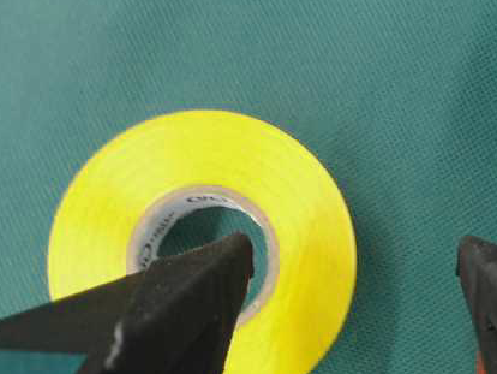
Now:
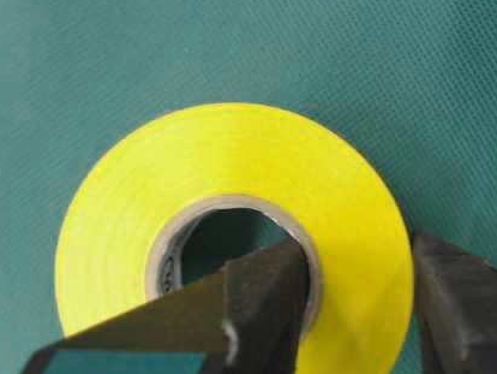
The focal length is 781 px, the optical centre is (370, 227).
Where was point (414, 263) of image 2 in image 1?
moved
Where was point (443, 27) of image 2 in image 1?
[460, 81]
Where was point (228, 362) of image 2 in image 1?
on the gripper
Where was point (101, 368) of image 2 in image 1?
on the gripper
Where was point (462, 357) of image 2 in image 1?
on the gripper
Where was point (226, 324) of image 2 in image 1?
on the gripper
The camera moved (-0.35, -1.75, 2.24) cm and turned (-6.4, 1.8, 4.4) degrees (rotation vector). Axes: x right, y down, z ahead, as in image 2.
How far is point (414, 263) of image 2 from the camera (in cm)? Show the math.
Same point in image 1: it moved, so can't triangulate
Depth ≈ 13.9 cm
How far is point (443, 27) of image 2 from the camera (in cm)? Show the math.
Same point in image 1: (460, 81)
Lens distortion: small
With the camera's turn undone = (460, 81) rotated by (6.4, -1.8, -4.4) degrees = (422, -17)
Shift in y = -17 − 27 = -44 px
Pixels from centre = -17 − 227 = -244 px
Depth = (focal length × move down − pixels from centre × move ahead) ÷ shift = (781 × (-1.75) − (-244) × 2.24) ÷ (-44) = (-1366.75 − (-546.56)) ÷ (-44) = -820.19 ÷ (-44) = 18.6 cm
